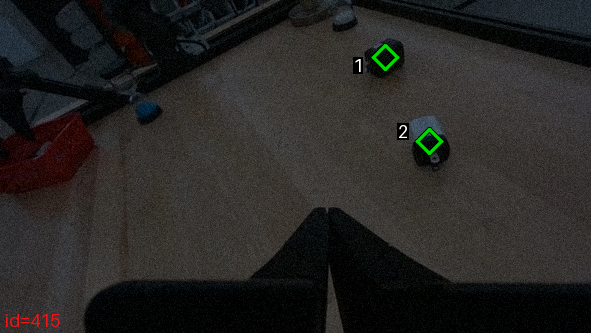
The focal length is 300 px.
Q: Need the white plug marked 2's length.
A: 5.0 cm
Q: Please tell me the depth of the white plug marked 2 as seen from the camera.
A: 25.0 cm
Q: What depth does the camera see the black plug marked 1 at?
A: 36.7 cm
